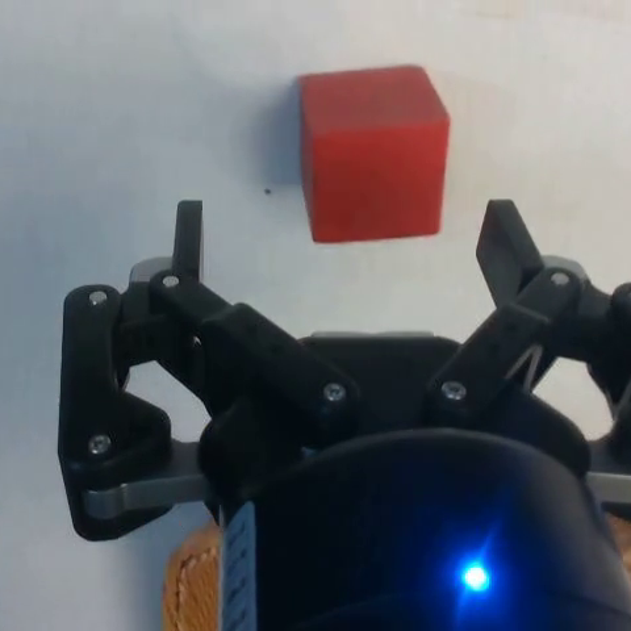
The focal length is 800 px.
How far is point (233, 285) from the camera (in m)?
0.378
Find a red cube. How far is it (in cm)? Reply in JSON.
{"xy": [372, 153], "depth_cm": 28.2}
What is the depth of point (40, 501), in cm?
46.6
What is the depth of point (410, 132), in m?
0.277
